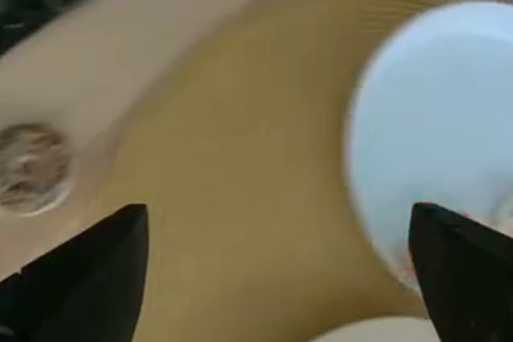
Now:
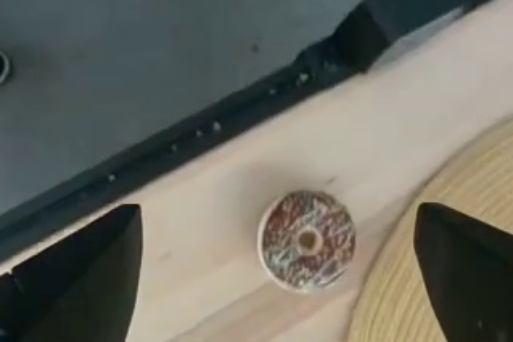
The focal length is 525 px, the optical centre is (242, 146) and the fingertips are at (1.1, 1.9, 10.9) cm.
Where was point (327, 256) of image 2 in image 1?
[42, 177]
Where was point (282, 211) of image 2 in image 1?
out of view
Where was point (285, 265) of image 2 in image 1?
[1, 192]
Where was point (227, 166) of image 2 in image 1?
out of view
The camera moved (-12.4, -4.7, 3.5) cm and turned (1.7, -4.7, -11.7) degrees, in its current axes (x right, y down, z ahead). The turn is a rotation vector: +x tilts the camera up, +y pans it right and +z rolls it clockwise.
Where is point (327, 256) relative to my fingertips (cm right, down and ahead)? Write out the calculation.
Same point in image 1: (42, 177)
Lens distortion: small
Without the rotation = (42, 177) rotated by (-1.7, 4.7, 11.7) degrees = (86, 156)
Parallax in x = 86 − 327 = -241 px
Pixels from centre = 86 − 242 = -156 px
Depth = (focal length × move right − pixels from centre × move ahead) ÷ parallax = (525 × (-12.4) − (-156) × 3.5) ÷ (-241) = (-6510 − (-546)) ÷ (-241) = -5964 ÷ (-241) = 24.7 cm
Right of the camera = (x − centre x) × depth ÷ focal length = (327 − 242) × 24.7 ÷ 525 = 4.0 cm
Down from the camera = (y − centre y) × depth ÷ focal length = (256 − 146) × 24.7 ÷ 525 = 5.2 cm
Offset = (right, down, depth) − fingertips = (4.0, 5.2, 24.7) − (1.1, 1.9, 10.9) = (2.9, 3.3, 13.8) cm
Would closing now pinch that exact spot? no
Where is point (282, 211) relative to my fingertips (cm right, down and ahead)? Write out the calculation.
Same point in image 1: out of view, so can't triangulate
Depth by eye ≈ 24.6 cm
Right of the camera = (x − centre x) × depth ÷ focal length = (282 − 242) × 24.6 ÷ 525 = 1.9 cm
Down from the camera = (y − centre y) × depth ÷ focal length = (211 − 146) × 24.6 ÷ 525 = 3.0 cm
Offset = (right, down, depth) − fingertips = (1.9, 3.0, 24.6) − (1.1, 1.9, 10.9) = (0.8, 1.1, 13.7) cm
Would closing now pinch that exact spot? no
